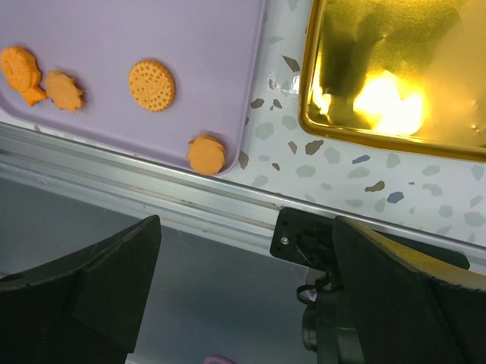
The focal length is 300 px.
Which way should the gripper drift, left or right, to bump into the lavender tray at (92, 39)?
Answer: left
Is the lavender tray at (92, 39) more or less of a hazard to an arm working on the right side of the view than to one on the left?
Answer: less
